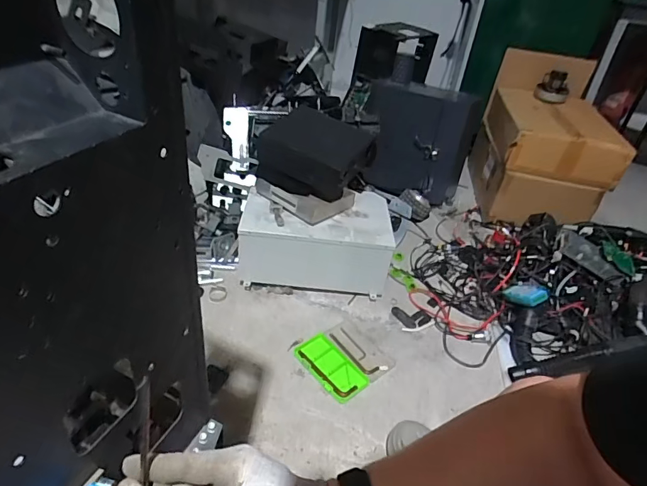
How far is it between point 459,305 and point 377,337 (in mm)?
296

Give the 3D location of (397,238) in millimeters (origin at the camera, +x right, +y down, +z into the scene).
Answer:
(253, -16, 1502)

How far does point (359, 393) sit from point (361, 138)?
0.831 m

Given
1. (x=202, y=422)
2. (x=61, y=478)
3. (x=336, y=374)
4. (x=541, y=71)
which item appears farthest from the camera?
(x=541, y=71)

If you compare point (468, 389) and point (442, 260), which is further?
point (442, 260)

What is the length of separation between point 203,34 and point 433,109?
2.683 ft

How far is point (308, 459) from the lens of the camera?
917 mm

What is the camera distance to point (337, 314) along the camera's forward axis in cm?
125.7

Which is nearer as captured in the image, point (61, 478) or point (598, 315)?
point (61, 478)

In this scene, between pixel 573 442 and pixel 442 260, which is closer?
pixel 573 442

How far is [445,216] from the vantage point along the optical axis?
67.43 inches

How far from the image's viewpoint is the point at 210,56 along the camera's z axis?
1449 millimetres

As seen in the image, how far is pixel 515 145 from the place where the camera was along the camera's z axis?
4.941 ft

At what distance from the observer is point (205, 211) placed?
136.3cm

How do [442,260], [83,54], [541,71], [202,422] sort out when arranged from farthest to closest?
1. [541,71]
2. [442,260]
3. [202,422]
4. [83,54]

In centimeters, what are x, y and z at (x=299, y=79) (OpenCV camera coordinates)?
(-9.0, -61.6, 164.5)

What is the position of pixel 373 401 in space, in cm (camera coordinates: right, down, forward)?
(11.6, 36.8, 101.8)

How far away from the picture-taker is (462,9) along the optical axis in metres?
2.139

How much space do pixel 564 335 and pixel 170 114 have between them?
1.234 meters

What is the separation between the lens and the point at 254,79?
1.564 metres

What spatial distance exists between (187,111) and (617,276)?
4.582 ft

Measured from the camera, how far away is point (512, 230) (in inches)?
63.93

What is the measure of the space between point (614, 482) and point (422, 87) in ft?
4.884
